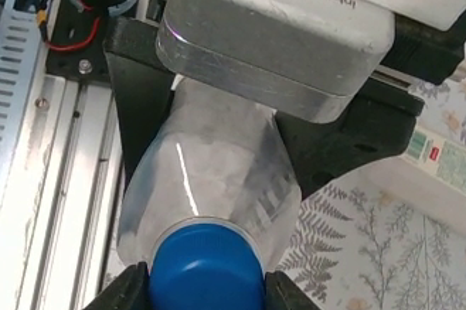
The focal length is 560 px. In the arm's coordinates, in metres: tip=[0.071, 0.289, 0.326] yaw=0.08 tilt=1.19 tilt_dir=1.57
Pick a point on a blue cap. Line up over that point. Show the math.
Blue cap: pixel (207, 296)
Going straight down, the gripper lands at: (205, 281)
Error right in the picture ≈ -0.001 m
Error up in the picture ≈ -0.006 m
Picture right, in the arm's axes = (cos(yaw), sin(yaw)) = (cos(0.08), sin(0.08)) = (0.997, 0.080)
Picture up, in the arm's axes = (-sin(yaw), cos(yaw)) = (-0.080, 0.997)
Move = error right · picture right + error up · picture up = -0.001 · (0.997, 0.080) + (-0.006) · (-0.080, 0.997) = (-0.001, -0.006) m
Target = tip + move = (0.071, 0.289) + (-0.001, -0.006) = (0.070, 0.283) m
Length of the move = √((-0.001)² + (-0.006)²) = 0.006 m
Lined up before moving (within 0.02 m)? 0.006 < 0.02, so yes
